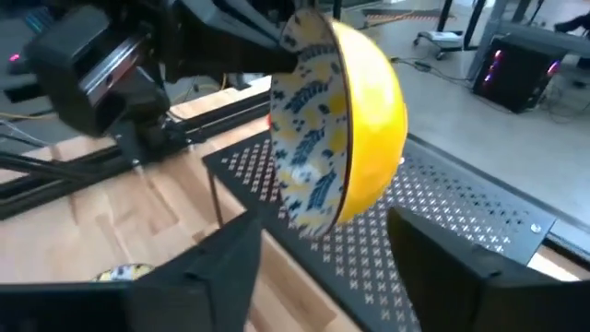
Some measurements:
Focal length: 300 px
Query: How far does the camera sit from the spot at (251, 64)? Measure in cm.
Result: ~19.0 centimeters
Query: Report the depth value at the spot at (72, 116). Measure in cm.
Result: ~13.7 centimeters
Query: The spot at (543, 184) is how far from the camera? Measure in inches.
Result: ~72.5 inches
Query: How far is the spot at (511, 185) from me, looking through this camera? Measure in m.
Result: ~1.821 meters
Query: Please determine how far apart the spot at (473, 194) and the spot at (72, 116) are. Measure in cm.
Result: ~36.0 centimeters
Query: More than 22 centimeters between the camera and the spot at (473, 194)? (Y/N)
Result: Y
